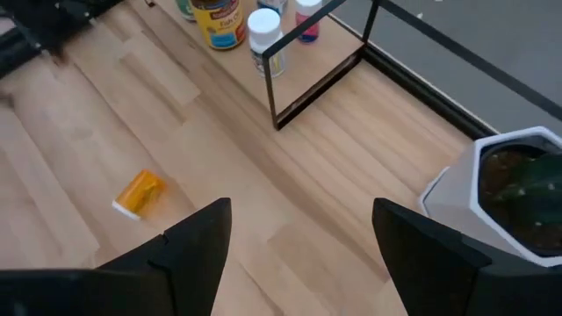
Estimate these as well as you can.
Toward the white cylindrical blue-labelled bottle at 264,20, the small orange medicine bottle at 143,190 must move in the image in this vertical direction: up.
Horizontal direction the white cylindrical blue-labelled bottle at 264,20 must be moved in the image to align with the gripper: right.
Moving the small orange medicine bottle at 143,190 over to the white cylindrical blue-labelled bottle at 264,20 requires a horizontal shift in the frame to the right.
